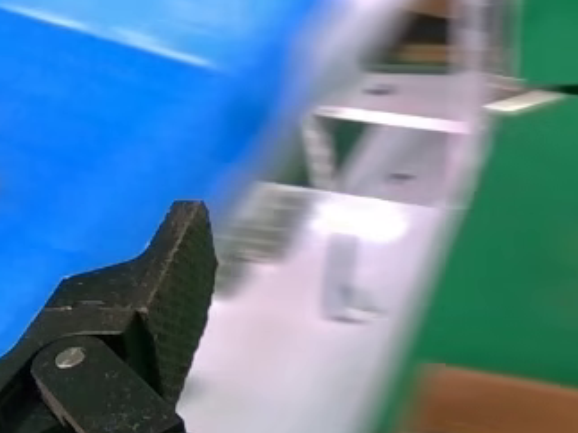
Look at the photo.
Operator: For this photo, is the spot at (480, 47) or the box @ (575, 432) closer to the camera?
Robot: box @ (575, 432)
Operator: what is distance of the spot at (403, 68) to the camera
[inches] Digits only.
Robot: 71.1
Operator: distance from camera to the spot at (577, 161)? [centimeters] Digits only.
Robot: 76.7
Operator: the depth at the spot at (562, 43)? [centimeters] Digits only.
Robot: 130.0
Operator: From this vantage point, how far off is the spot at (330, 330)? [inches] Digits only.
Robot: 31.8
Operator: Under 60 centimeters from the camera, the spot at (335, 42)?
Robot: yes
